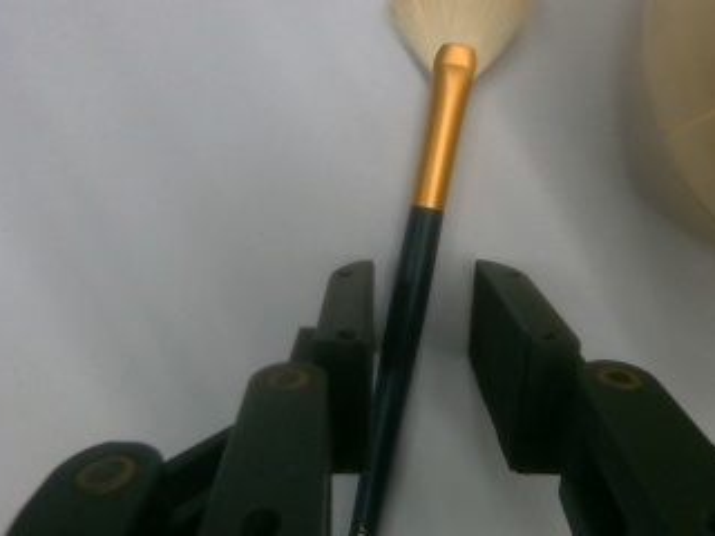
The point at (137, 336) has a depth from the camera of 0.12 m.
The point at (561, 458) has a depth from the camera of 0.07 m.
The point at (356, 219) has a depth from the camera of 0.11 m.
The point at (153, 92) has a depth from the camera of 0.12 m.
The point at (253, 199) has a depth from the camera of 0.12 m.
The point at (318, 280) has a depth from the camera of 0.12 m.
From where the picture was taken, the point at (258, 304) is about 0.12 m away.
